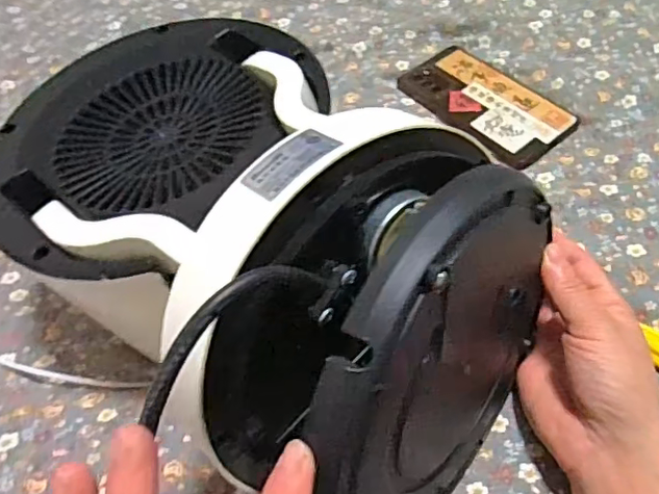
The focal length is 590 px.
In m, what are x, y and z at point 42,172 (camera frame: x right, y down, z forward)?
(-0.161, -0.045, 0.384)

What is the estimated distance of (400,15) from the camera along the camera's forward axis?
59.9 cm

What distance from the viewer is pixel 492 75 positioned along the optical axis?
1.719 feet

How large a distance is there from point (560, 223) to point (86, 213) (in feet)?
0.97

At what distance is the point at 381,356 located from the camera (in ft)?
0.69

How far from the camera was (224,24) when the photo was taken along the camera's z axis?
425 mm

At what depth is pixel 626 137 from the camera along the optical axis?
1.416 feet

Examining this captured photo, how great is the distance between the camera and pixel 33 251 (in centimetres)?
34.1

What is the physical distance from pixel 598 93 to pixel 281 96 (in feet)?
0.94

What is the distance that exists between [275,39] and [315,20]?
269mm

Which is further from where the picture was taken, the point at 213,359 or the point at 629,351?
the point at 629,351

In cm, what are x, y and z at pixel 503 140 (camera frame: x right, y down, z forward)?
(14.7, -8.9, 47.2)

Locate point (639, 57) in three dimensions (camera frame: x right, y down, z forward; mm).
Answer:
(277, -170, 475)

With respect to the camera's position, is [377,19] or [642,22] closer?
[642,22]

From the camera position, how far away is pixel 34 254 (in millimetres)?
341

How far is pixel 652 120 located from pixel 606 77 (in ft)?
0.19

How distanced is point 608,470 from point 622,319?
7.9cm

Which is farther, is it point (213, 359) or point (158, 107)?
point (158, 107)

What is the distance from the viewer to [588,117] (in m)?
0.47

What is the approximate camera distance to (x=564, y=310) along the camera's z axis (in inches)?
12.07

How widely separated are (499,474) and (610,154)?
254 millimetres

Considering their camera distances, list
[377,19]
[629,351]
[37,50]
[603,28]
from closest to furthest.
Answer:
[629,351], [603,28], [377,19], [37,50]

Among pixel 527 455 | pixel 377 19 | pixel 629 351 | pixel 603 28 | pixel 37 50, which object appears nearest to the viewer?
pixel 629 351
